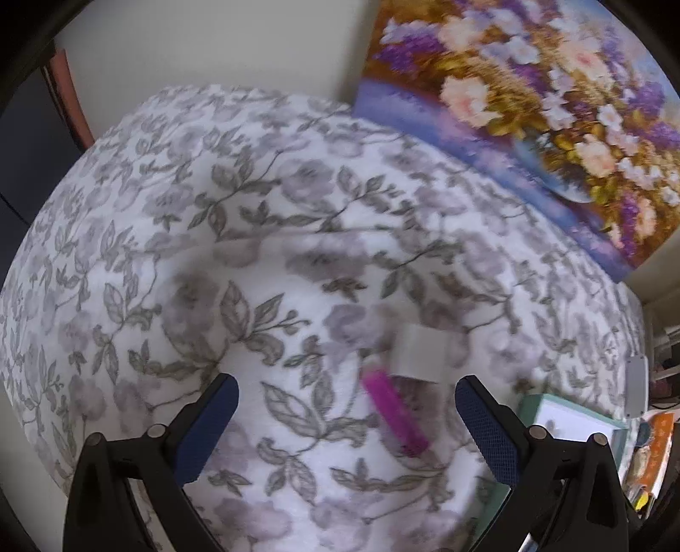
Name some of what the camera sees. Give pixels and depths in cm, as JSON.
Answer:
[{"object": "white block", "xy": [419, 353], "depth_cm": 18.4}, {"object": "pink tube", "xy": [394, 412], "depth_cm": 18.5}, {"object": "flowery cloth", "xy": [179, 255], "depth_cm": 20.9}]

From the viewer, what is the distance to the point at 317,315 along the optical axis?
8.45 inches

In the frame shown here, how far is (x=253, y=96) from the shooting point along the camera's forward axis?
1.066ft

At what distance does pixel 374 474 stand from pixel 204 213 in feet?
0.962

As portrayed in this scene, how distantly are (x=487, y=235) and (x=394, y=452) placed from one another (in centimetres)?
25.4

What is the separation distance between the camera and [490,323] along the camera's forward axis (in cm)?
22.9

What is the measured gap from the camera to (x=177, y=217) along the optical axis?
9.04 inches

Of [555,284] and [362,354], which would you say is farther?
[555,284]

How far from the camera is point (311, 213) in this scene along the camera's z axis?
249 mm

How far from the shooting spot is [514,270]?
252 mm

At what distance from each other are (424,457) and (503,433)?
148 millimetres

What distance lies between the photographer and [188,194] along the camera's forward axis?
0.792ft

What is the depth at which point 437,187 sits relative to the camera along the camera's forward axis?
28.5 centimetres

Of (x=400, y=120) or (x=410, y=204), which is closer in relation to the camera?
(x=410, y=204)

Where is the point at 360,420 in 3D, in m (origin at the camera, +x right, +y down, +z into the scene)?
(0.013, 0.096, 0.190)

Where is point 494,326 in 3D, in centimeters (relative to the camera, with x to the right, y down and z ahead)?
(14.9, 2.7, 22.8)

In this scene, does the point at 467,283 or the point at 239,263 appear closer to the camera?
the point at 239,263

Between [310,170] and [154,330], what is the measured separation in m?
0.232
